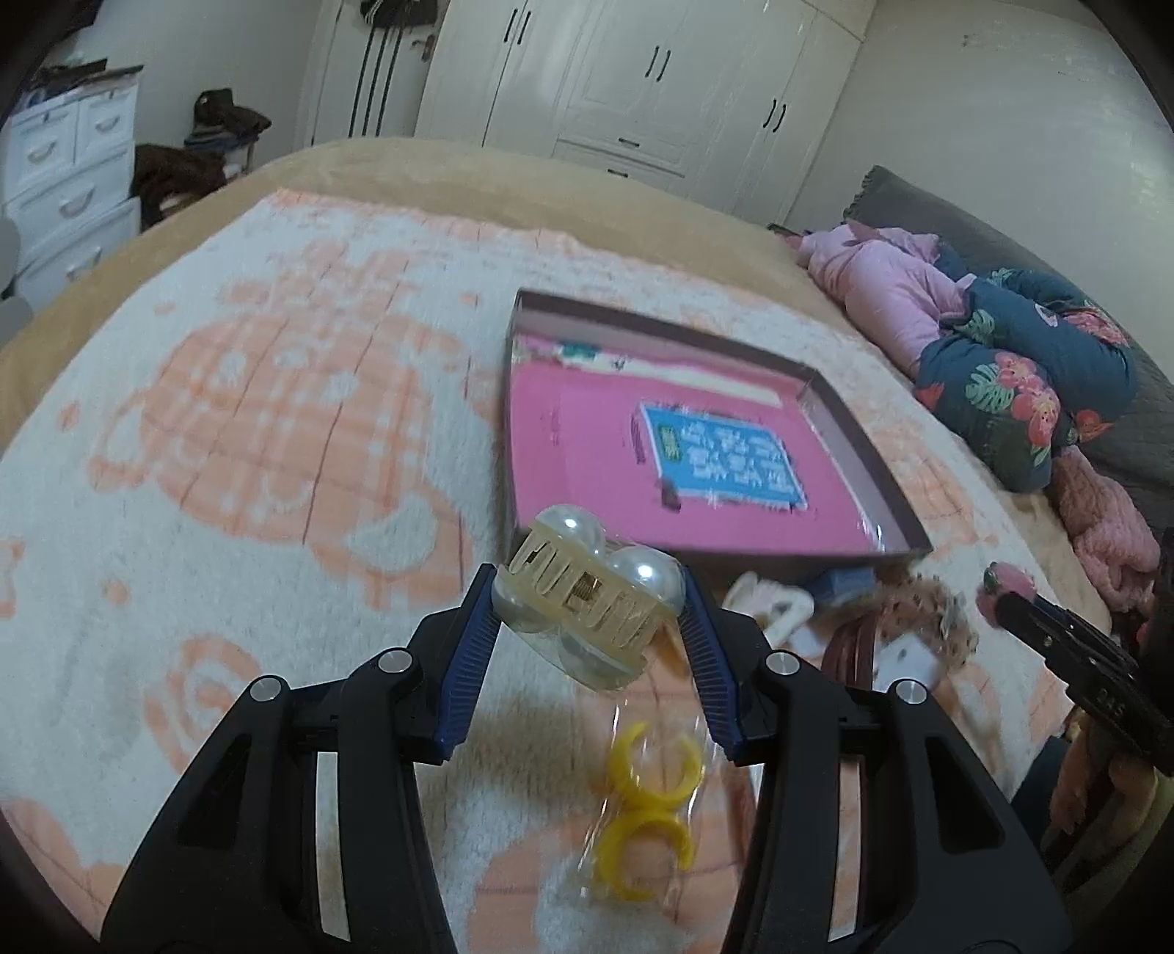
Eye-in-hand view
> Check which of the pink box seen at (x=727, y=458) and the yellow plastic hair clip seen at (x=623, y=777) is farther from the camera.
the pink box
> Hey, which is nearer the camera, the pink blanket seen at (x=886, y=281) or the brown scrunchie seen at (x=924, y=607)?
the brown scrunchie
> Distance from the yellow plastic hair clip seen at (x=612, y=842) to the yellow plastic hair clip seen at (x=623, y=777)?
26 millimetres
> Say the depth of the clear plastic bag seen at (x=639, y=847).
121 millimetres
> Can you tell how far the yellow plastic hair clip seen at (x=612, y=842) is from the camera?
115 millimetres
